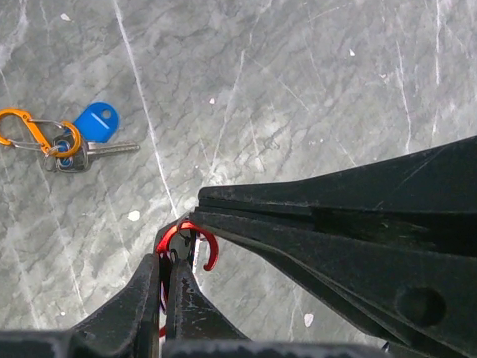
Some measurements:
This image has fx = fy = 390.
If the image were flipped horizontally, which would be further left, the blue key tag @ [97, 124] or the red clip @ [185, 226]?
The red clip

After a horizontal mirror of the image, is the red clip @ [185, 226] found to the left or right of the blue key tag @ [97, 124]?
Left

If this scene were split into depth-ordered layers for compositing, would the layer for the orange clip @ [50, 151] sit below the layer for the red clip @ [185, 226]?
Yes

Assuming the blue key tag @ [97, 124] and the red clip @ [185, 226] were identical in real size, which would cover more pixels, the blue key tag @ [97, 124] or the red clip @ [185, 226]?
The red clip

The orange clip @ [50, 151] would fall on which page of a book spread, left or right, if the image is printed as-is?
Left

